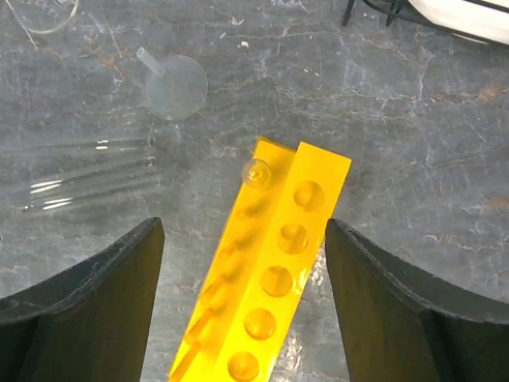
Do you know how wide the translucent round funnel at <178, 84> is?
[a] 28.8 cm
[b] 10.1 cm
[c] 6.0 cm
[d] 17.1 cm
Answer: [c]
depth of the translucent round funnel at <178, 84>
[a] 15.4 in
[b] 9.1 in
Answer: [a]
